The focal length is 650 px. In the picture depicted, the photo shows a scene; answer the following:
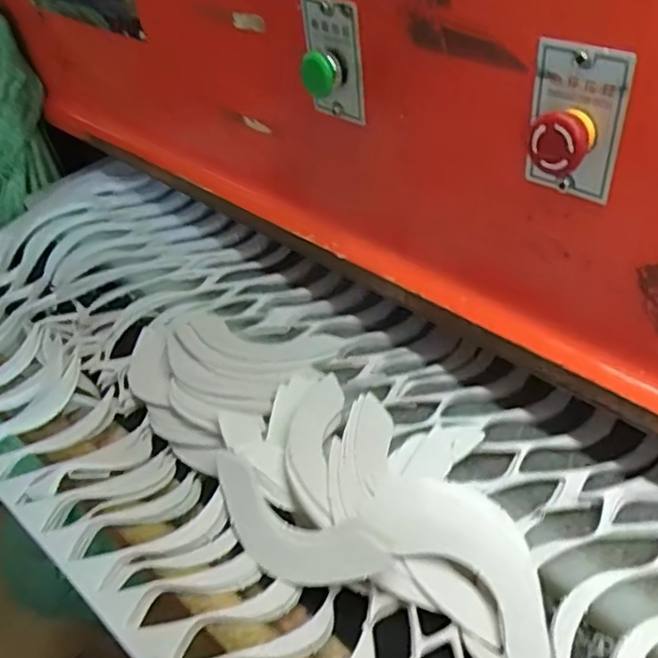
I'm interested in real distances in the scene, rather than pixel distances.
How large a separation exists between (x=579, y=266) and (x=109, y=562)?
1.347ft

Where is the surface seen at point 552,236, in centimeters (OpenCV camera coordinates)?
(15.7, -6.3, 47.3)

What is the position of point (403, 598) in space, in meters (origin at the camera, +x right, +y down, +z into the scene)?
(0.055, 0.198, 0.463)

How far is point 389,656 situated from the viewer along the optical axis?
434 millimetres

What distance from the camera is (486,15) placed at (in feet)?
1.410

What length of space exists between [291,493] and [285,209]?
32.7 centimetres

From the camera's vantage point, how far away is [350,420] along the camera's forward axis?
21.50 inches

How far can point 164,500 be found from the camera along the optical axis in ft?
1.751

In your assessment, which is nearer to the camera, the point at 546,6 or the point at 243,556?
the point at 546,6

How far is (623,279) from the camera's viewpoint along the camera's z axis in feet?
1.485

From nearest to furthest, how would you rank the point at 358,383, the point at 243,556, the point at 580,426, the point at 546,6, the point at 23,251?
the point at 546,6 < the point at 243,556 < the point at 580,426 < the point at 358,383 < the point at 23,251

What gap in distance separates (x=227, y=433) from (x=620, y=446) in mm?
332

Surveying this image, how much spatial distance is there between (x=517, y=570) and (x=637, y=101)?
1.036 ft

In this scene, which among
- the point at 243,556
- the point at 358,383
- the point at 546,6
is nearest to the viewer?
the point at 546,6

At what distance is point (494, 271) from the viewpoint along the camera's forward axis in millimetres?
536

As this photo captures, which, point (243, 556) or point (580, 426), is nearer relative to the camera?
point (243, 556)

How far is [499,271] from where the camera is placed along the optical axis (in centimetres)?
53.2

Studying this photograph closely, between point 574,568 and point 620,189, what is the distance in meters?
0.266

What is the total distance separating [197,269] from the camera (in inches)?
31.07

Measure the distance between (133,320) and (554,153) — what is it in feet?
1.596

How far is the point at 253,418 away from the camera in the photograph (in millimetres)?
573

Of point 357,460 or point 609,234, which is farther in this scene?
point 357,460

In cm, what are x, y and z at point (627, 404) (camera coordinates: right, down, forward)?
(21.8, 5.7, 48.0)
